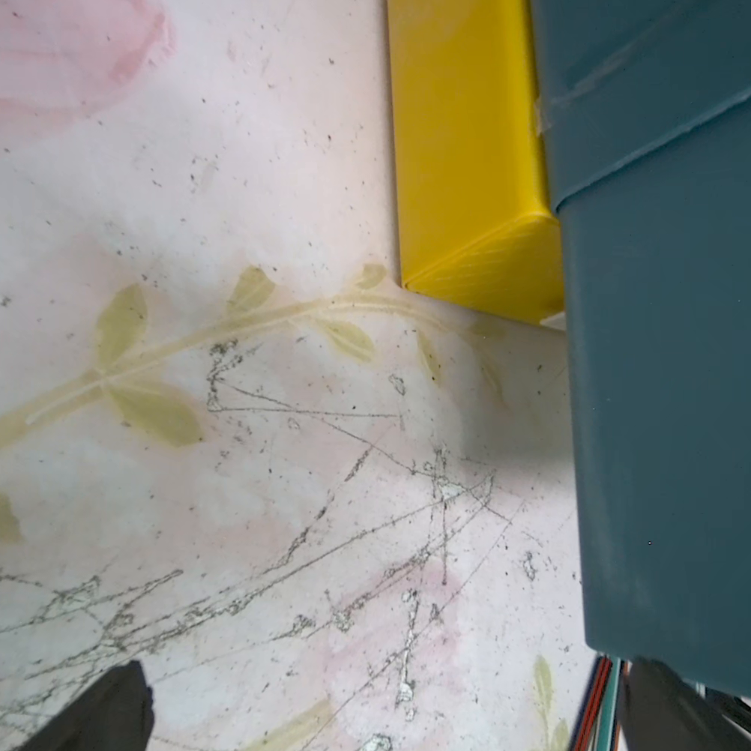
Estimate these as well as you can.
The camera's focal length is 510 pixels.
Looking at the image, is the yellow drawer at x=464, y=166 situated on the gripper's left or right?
Right, judging by the image.
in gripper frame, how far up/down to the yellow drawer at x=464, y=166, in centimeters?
Go 7.8 centimeters up.
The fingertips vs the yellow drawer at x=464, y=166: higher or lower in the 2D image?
The fingertips are lower in the 2D image.
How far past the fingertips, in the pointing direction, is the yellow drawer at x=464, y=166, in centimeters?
Approximately 14.7 centimeters.
